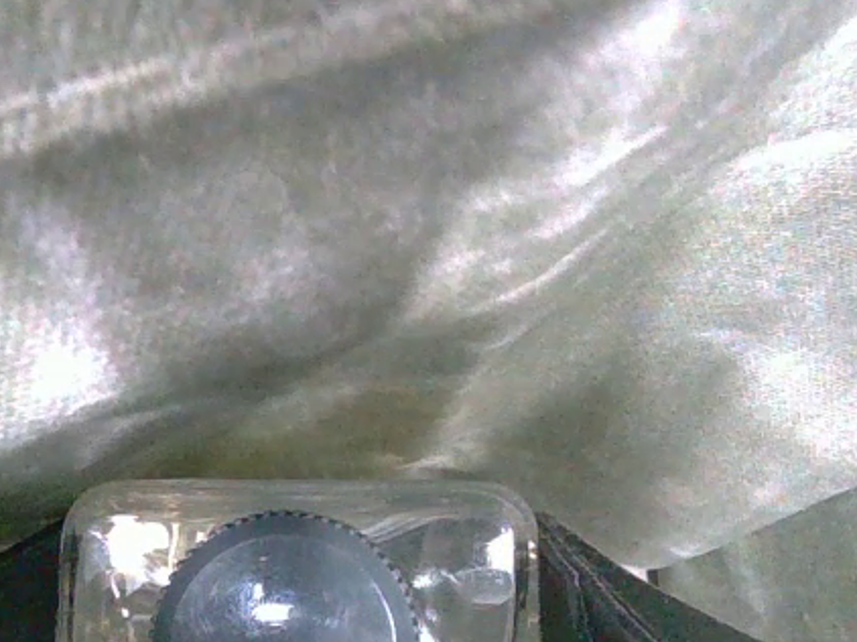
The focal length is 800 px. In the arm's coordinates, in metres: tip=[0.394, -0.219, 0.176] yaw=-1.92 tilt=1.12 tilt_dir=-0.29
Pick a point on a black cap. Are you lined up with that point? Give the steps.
Black cap: at (299, 638)
Spot straight below the gripper: (306, 534)
Error right in the image ≈ 0.008 m
Error up in the image ≈ -0.019 m
Image right, in the arm's axes = (cos(yaw), sin(yaw)) = (cos(-1.92), sin(-1.92)) = (-0.342, -0.940)
Image up, in the arm's axes = (-sin(yaw), cos(yaw)) = (0.940, -0.342)
Move = error right · image right + error up · image up = 0.008 · (-0.342, -0.940) + (-0.019) · (0.940, -0.342) = (-0.021, -0.001) m
Target = tip + move = (0.394, -0.219) + (-0.021, -0.001) = (0.373, -0.220) m
Length of the move = √((-0.021)² + (-0.001)²) = 0.021 m
Lined up (within 0.02 m)? 0.021 ≥ 0.02, so no
